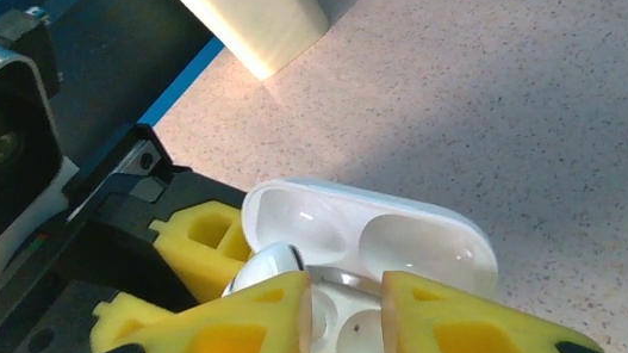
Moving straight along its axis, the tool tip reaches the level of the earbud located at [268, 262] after 0.8 cm.
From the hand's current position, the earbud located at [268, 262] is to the left.
